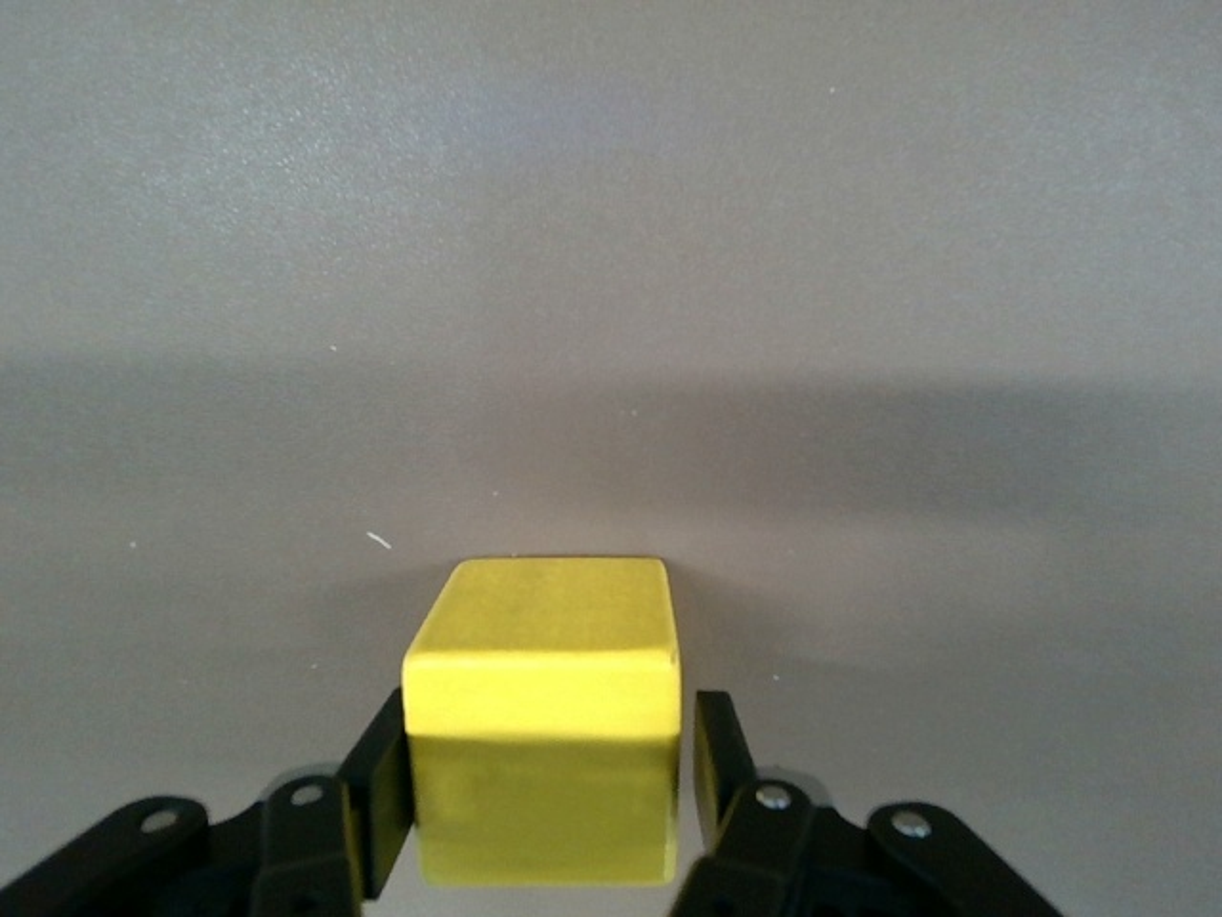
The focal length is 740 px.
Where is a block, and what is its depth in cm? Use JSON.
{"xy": [545, 669], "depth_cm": 13.1}
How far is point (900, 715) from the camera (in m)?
0.185
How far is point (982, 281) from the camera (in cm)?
15.9
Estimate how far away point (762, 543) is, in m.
0.175
